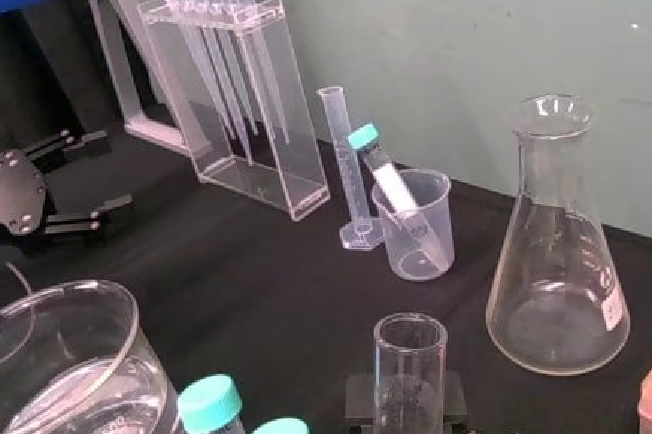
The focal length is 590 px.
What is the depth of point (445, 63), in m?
0.860
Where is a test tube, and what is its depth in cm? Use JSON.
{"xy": [411, 339], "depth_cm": 15.1}
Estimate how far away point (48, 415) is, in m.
0.238
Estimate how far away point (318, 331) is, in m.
0.416
